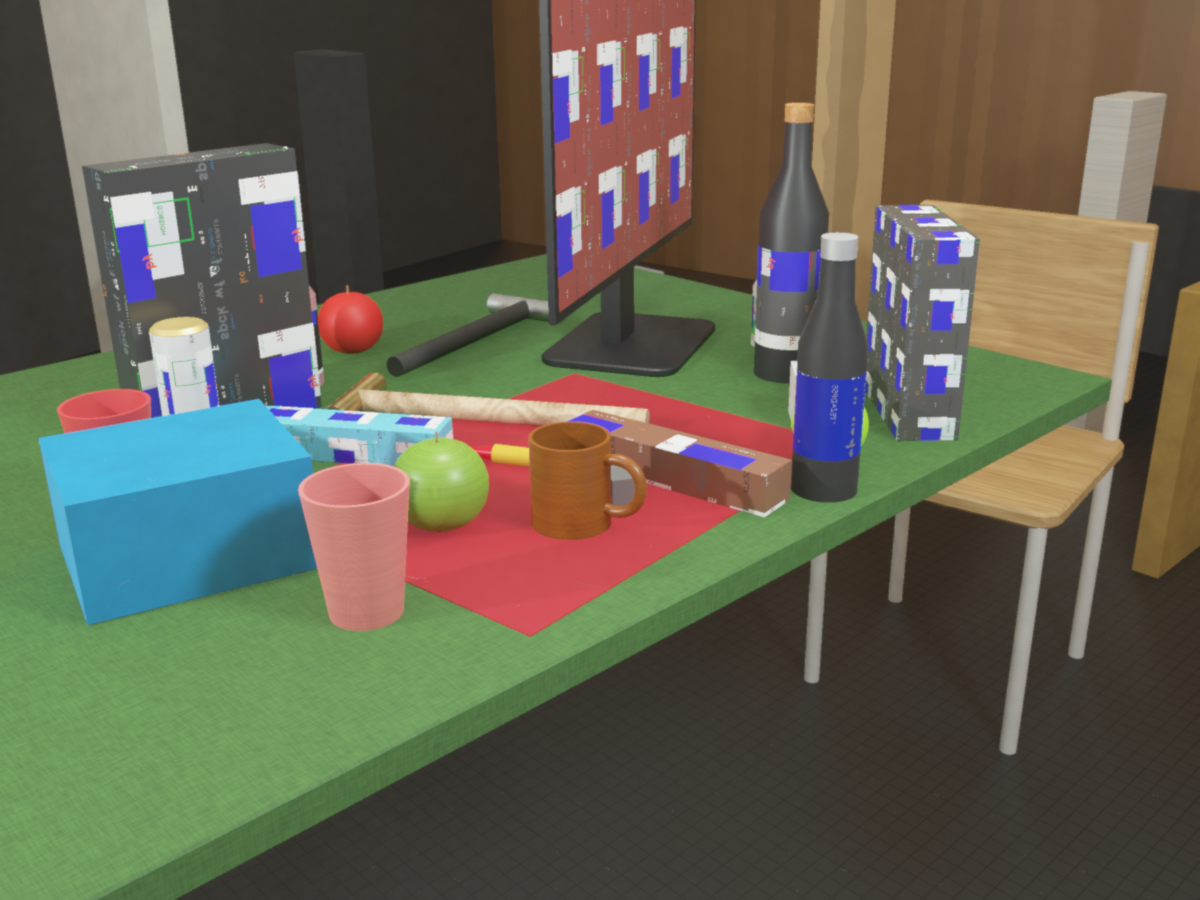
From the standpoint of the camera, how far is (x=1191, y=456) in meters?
2.605

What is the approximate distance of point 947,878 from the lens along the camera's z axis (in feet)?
5.966

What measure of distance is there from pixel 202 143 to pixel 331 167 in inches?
87.37

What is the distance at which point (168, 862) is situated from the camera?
2.164 feet

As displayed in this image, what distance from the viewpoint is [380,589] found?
86.9 centimetres

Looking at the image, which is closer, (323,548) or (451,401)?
(323,548)

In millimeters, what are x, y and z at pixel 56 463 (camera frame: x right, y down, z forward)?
(-414, 10, 924)

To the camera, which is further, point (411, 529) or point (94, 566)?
point (411, 529)

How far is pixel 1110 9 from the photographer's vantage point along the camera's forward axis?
157.80 inches

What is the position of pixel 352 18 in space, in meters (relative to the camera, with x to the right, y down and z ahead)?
(-1.003, -1.749, 4.919)

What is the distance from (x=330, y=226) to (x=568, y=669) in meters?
1.948

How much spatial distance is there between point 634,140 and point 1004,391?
508 millimetres

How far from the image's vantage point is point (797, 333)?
4.427ft

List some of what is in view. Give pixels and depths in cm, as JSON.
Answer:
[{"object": "box", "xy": [178, 507], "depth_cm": 89.4}]

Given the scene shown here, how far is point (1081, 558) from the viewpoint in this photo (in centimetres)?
276.6

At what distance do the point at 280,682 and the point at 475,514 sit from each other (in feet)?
0.814

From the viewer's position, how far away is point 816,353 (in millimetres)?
1029

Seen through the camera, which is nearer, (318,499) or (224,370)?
(318,499)
